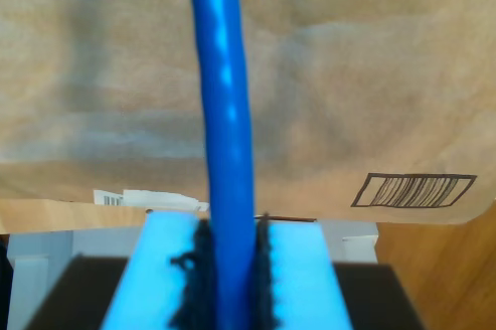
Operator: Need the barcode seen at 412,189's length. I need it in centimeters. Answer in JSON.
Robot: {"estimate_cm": 7.1}
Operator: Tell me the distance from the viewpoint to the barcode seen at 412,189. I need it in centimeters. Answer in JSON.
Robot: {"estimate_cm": 39.3}
